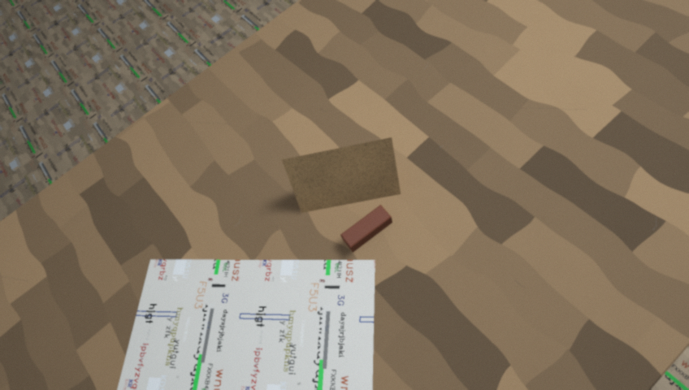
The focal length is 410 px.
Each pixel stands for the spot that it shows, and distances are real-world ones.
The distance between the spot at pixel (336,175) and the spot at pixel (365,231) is 8 cm.
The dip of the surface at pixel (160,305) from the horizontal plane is 0 deg.
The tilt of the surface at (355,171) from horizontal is 66 deg.
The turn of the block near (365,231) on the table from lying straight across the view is 36 deg.
